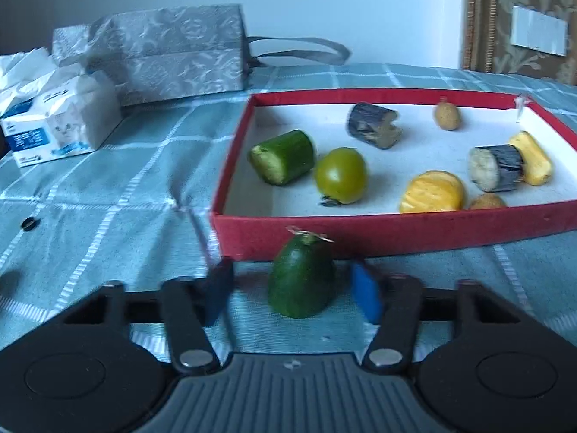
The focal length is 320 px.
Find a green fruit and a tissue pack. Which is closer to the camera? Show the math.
Green fruit: pixel (342, 169), depth ≈ 19.3 cm
Tissue pack: pixel (52, 111), depth ≈ 26.8 cm
Compare the depths: 19.3 < 26.8
Closer: green fruit
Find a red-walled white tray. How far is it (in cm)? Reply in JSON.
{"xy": [557, 203], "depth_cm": 14.8}
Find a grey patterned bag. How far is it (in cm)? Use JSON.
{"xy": [157, 55], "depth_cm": 37.8}
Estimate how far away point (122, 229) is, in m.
0.204
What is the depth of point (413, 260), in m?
0.170
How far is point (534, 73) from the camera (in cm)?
56.4
